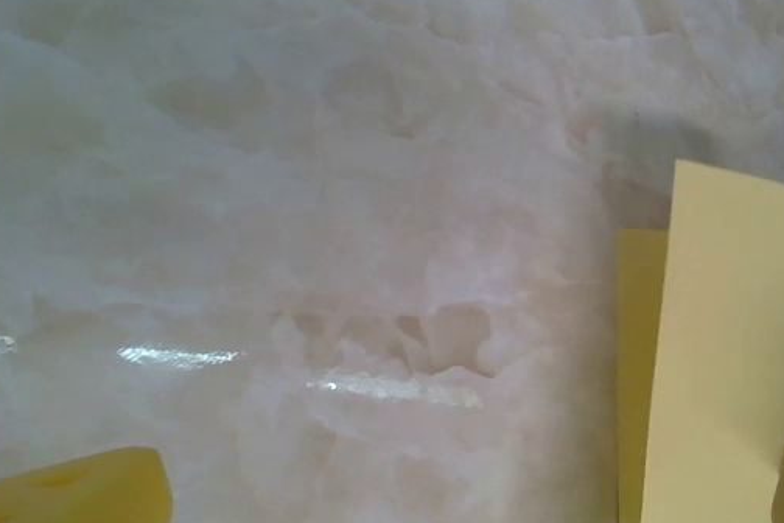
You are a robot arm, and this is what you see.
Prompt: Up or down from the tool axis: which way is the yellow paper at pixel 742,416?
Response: Down.

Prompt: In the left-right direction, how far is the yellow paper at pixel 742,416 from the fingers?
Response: Right: 0.093 meters.

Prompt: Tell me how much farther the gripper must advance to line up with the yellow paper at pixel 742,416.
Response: 0.095 meters.

